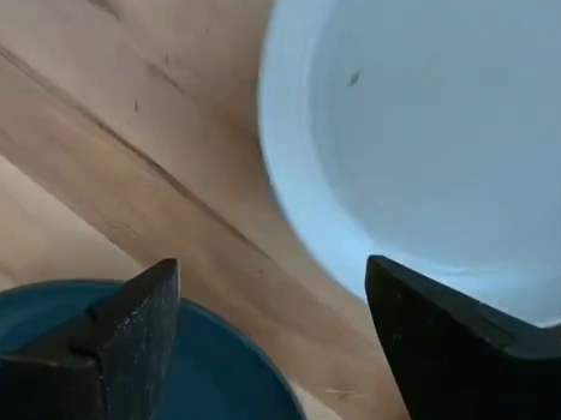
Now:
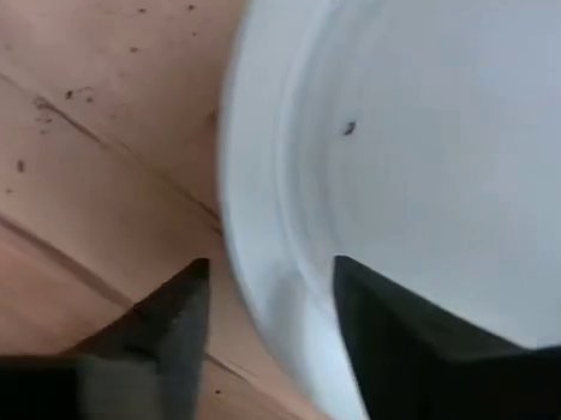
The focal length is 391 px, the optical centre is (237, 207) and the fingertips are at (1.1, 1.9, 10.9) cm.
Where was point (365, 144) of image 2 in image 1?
[368, 91]
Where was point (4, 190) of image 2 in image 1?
[125, 121]
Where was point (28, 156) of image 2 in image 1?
[141, 99]
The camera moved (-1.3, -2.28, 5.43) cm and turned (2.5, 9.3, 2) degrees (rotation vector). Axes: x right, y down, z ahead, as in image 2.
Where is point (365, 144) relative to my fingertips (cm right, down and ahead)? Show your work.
Match in image 1: (368, 91)
Lens distortion: small
Without the rotation = (368, 91) rotated by (-2.5, -9.3, -2) degrees = (296, 110)
Disparity in x = 296 - 365 = -69 px
Pixels from centre = 296 - 237 = 59 px
Depth = (focal length × move right - pixels from centre × move ahead) / disparity = (391 × (-1.3) - 59 × 5.43) / (-69) = (-508.3 - 320.37) / (-69) = -828.67 / (-69) = 12.0 cm
Right of the camera = (x - centre x) × depth / focal length = (365 - 237) × 12.0 / 391 = 3.9 cm
Down from the camera = (y - centre y) × depth / focal length = (144 - 207) × 12.0 / 391 = -1.9 cm
From the fingertips = (right, down, depth) - fingertips = (3.9, -1.9, 12.0) - (1.1, 1.9, 10.9) = (2.8, -3.8, 1.1) cm
Would closing now pinch that exact spot? no
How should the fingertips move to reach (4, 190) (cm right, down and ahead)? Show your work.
Match in image 1: (125, 121)
Lens distortion: small
Without the rotation = (125, 121) rotated by (-2.5, -9.3, -2) degrees = (51, 139)
Disparity in y = 139 - 190 = -51 px
Pixels from centre = 139 - 207 = -68 px
Depth = (focal length × move down - pixels from centre × move ahead) / disparity = (391 × (-2.28) - (-68) × 5.43) / (-51) = (-891.48 - (-369.24)) / (-51) = -522.24 / (-51) = 10.2 cm
Right of the camera = (x - centre x) × depth / focal length = (4 - 237) × 10.2 / 391 = -6.1 cm
Down from the camera = (y - centre y) × depth / focal length = (190 - 207) × 10.2 / 391 = -0.4 cm
From the fingertips = (right, down, depth) - fingertips = (-6.1, -0.4, 10.2) - (1.1, 1.9, 10.9) = (-7.2, -2.3, -0.7) cm
Would closing now pinch that exact spot? no
